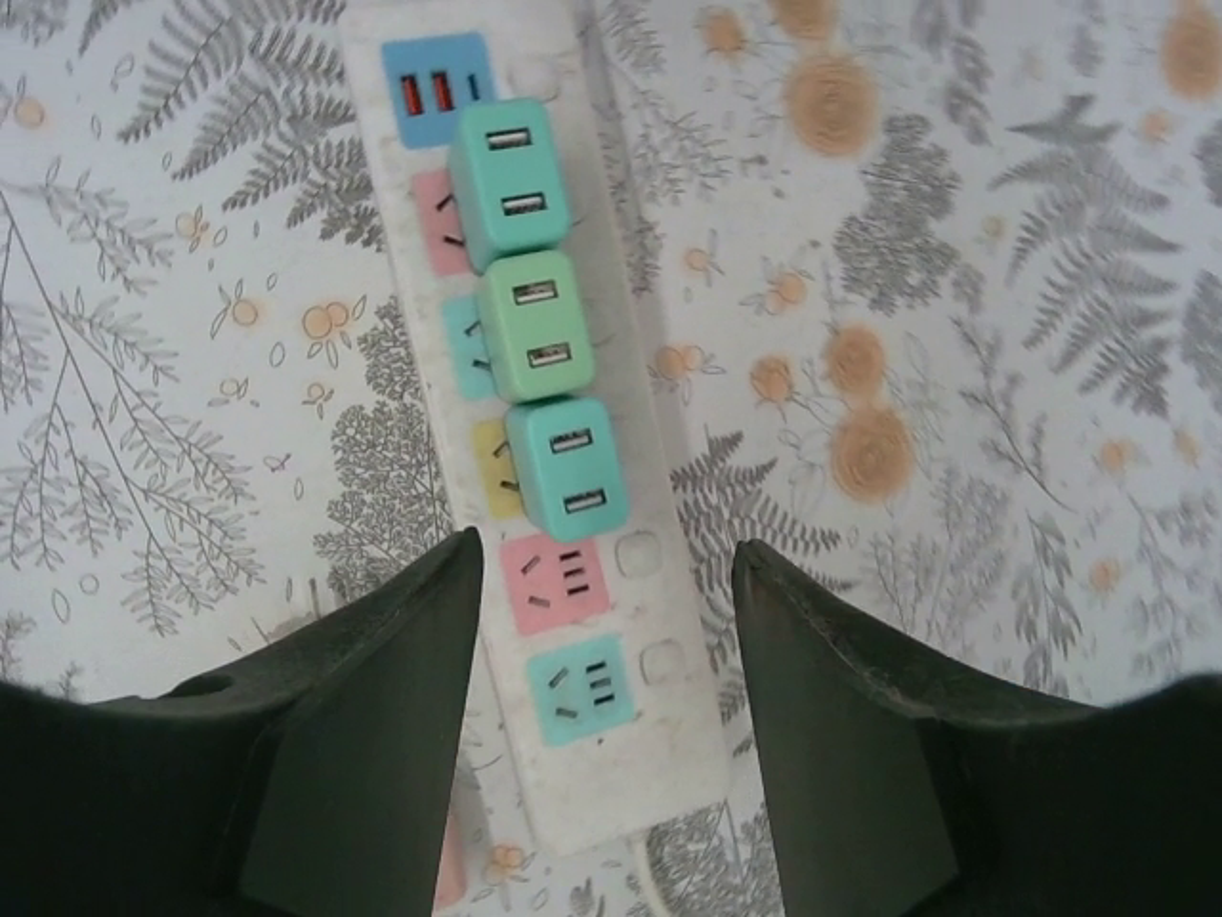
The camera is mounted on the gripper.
Tell me how far it is between the empty teal socket at pixel column 579, row 690 and the green plug at pixel column 537, row 325. Measure in centimetres.
=> Just about 13.3 cm.
The teal plug at pixel column 510, row 182 — depth, in centimetres?
=> Around 20.7 cm.
Would you mind estimating how wide the empty teal socket at pixel column 579, row 690 is, in centimetres?
=> I'd estimate 3.4 cm.
How far off is the empty pink socket at pixel column 558, row 583 from whoever took this picture, in centimetres?
=> About 26.4 cm from the camera.
Quick one: depth of the green plug at pixel column 537, row 325, in centimetres?
=> The camera is 21.2 cm from the green plug at pixel column 537, row 325.
